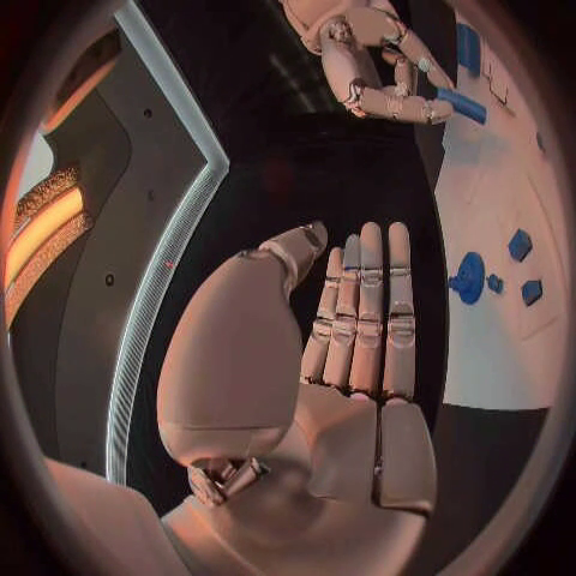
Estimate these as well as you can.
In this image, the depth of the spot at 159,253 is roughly 106.9 centimeters.
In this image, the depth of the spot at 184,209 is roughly 115.8 centimeters.
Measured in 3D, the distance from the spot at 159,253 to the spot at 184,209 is 36.4 centimeters.
